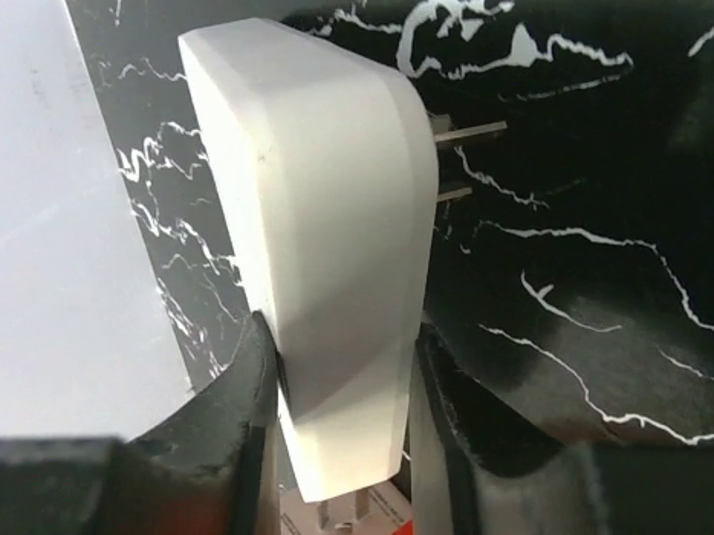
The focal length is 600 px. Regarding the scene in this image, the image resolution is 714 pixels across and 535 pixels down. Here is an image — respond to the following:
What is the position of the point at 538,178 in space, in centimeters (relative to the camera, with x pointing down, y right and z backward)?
(-2.0, 4.1, -13.5)

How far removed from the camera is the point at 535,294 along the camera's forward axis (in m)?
0.15

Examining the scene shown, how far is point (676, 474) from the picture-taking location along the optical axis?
3.3cm

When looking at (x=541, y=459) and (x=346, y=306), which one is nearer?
(x=541, y=459)

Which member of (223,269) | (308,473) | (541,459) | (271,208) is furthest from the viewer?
(223,269)

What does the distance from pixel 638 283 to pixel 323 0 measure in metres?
0.12

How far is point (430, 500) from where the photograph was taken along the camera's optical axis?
100 mm

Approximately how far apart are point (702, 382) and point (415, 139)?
0.08 m

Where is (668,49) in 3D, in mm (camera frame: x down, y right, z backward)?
(-38, 54, -102)

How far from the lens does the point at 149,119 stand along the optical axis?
1.142 feet

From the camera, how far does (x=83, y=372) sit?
1.528 feet

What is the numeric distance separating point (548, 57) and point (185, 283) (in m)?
0.33

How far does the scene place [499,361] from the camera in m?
0.17

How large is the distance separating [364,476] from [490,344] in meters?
0.05

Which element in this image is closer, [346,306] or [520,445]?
[520,445]

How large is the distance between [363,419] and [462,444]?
0.07 m

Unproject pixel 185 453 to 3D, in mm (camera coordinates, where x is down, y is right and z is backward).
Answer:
(23, -21, -73)

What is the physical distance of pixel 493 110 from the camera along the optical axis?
0.454 ft

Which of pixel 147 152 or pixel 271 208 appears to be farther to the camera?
pixel 147 152

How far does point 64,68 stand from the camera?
414mm

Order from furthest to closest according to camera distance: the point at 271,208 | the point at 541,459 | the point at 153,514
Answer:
the point at 271,208, the point at 541,459, the point at 153,514

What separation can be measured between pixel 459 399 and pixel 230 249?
237mm

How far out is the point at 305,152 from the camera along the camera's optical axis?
90mm
